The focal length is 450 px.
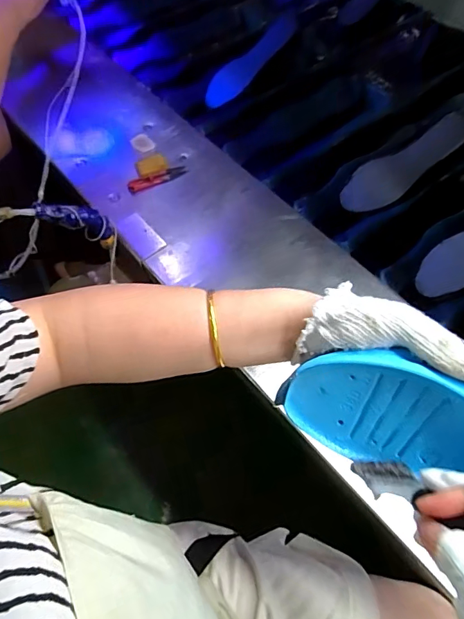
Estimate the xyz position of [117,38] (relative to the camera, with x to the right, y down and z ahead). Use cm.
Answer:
(-26.9, -64.2, 111.7)

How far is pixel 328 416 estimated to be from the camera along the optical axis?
325 millimetres

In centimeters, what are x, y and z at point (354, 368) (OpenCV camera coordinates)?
(8.3, 4.0, 30.1)

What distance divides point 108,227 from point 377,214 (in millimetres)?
443

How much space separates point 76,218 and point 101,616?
517mm

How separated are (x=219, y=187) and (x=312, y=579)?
0.580 metres

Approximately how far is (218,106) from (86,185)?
1.136 ft

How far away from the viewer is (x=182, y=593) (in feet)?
0.839

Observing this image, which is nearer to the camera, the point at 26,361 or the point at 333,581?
the point at 26,361

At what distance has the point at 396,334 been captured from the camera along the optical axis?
284mm

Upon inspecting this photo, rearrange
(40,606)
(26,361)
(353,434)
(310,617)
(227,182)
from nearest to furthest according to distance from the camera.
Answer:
(40,606), (26,361), (353,434), (310,617), (227,182)

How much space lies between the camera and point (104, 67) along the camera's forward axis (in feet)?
3.119

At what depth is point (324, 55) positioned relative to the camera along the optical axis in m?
1.041

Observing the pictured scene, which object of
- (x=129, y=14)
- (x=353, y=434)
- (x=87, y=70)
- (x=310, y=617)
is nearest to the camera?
(x=353, y=434)

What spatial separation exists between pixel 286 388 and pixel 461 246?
0.495 metres

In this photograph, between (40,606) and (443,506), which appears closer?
(40,606)

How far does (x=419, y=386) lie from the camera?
29.0 centimetres

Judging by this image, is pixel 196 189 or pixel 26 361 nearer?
pixel 26 361

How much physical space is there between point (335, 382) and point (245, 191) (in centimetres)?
50.5

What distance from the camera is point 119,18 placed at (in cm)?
122.0

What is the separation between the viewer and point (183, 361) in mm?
344

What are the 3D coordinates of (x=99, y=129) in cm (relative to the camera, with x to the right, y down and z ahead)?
(-24.8, -33.6, 87.5)

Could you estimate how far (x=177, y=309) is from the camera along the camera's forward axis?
32.9cm
